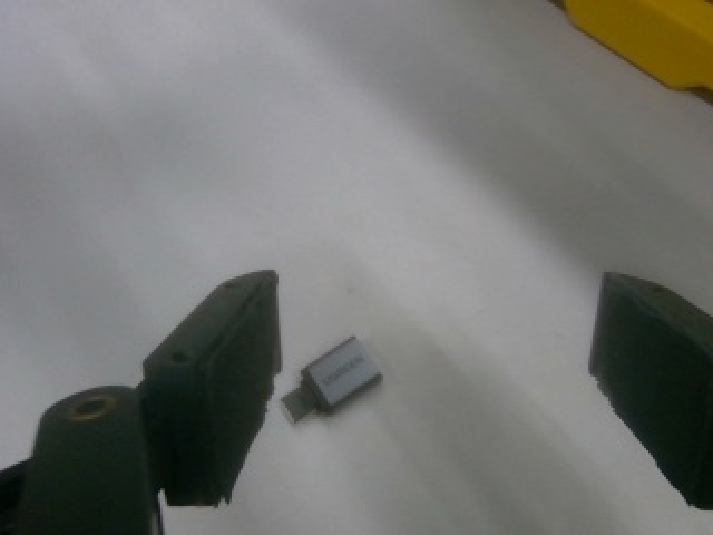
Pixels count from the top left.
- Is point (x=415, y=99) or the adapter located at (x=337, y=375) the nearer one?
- The adapter located at (x=337, y=375)
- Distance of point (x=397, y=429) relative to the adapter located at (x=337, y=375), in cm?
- 2.2 cm
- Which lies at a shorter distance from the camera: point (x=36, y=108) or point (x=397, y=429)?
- Point (x=397, y=429)
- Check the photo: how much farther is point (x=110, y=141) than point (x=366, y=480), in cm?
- 5.5 cm
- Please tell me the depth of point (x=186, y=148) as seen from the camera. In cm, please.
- 17.7 cm
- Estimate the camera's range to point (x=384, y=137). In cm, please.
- 17.2 cm
